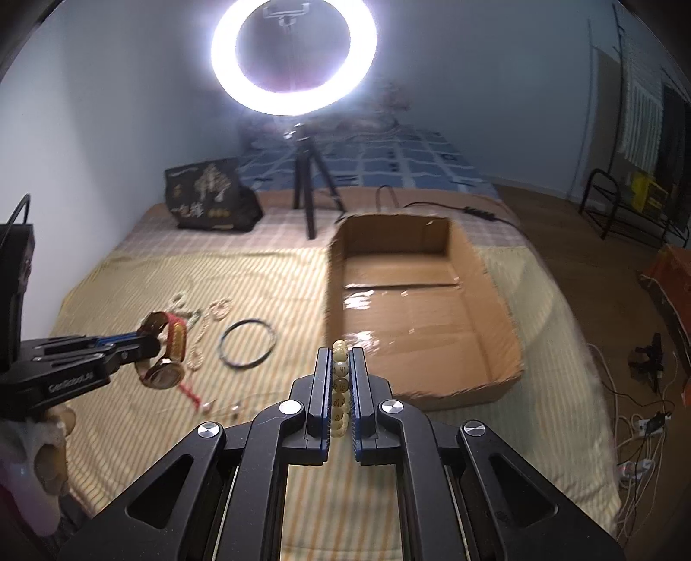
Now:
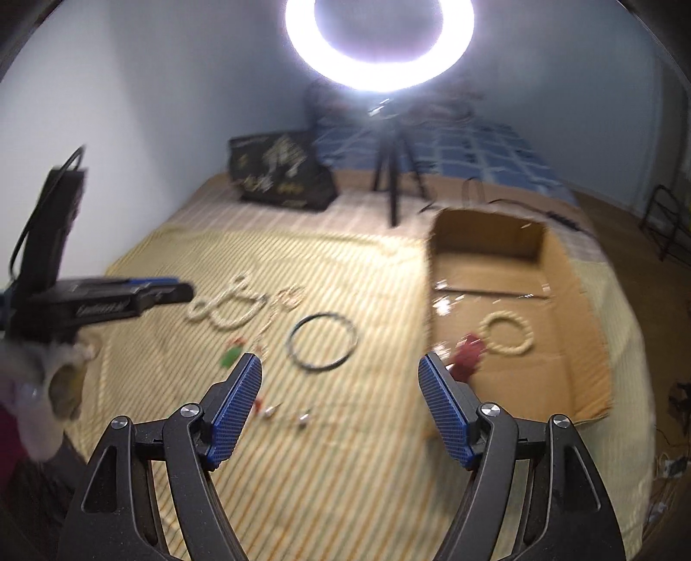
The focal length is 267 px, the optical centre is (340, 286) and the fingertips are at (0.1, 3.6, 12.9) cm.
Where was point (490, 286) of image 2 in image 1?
[398, 280]
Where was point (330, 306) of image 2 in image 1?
[253, 313]
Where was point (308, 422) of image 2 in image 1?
[239, 413]
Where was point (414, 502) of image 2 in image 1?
[339, 475]
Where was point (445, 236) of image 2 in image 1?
[352, 242]
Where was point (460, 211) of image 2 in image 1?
[363, 217]
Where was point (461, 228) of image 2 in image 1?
[366, 232]
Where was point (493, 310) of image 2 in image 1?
[402, 300]
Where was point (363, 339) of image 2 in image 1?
[281, 338]
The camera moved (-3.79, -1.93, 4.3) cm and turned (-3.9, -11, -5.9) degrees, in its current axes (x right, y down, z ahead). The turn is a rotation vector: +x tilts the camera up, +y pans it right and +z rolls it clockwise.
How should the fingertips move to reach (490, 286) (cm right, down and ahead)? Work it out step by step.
Same point in image 1: (398, 280)
Lens distortion: too large to triangulate
Estimated depth ~ 28.4 cm
Right of the camera ~ 18.1 cm
Down from the camera ~ 0.0 cm
Offset = (right, down, depth) - fingertips = (18.1, 0.0, 28.4) - (0.1, 3.6, 12.9) = (18.0, -3.6, 15.5) cm
Between the fingers? no
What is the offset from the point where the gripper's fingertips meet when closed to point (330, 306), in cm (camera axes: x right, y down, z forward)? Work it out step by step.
Same point in image 1: (253, 313)
Lens distortion: too large to triangulate
Estimated depth ~ 30.6 cm
Right of the camera = (x - centre x) * depth / focal length = (330 - 340) * 30.6 / 267 = -1.1 cm
Down from the camera = (y - centre y) * depth / focal length = (306 - 286) * 30.6 / 267 = 2.3 cm
Offset = (right, down, depth) - fingertips = (-1.1, 2.3, 30.6) - (0.1, 3.6, 12.9) = (-1.2, -1.3, 17.7) cm
Between the fingers? no
